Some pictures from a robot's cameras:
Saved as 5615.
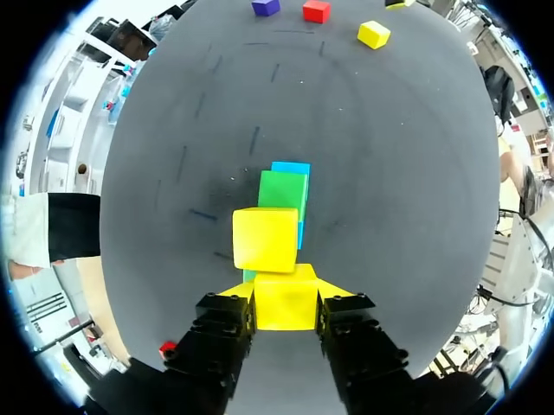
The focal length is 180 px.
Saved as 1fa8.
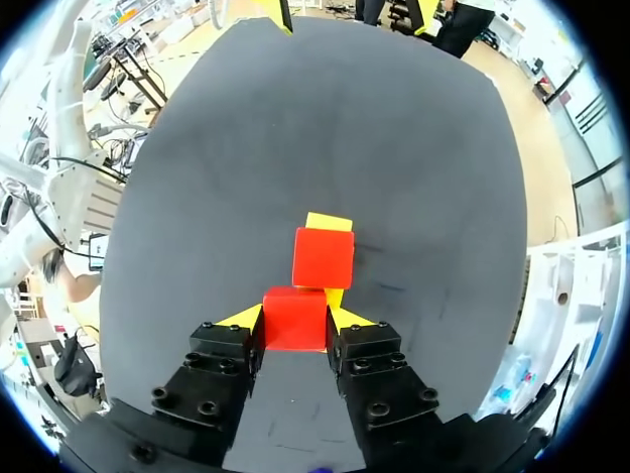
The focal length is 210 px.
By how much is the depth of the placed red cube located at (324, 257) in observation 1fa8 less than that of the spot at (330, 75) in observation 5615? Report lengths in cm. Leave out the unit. 5
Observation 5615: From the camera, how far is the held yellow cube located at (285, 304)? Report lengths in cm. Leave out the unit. 8
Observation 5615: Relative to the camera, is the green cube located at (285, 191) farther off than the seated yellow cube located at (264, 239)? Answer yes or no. yes
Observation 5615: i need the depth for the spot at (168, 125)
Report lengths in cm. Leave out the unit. 18
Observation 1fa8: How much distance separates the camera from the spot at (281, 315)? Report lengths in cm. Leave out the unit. 10
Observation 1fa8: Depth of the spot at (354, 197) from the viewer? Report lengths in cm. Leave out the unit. 23
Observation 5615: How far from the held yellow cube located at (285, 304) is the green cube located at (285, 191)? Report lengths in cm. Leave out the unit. 7
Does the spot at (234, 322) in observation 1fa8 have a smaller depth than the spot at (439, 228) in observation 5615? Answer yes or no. yes
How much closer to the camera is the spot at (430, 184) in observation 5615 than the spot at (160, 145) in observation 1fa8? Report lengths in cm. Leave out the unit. 9
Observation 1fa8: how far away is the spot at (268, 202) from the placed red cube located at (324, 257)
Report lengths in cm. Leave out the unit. 15
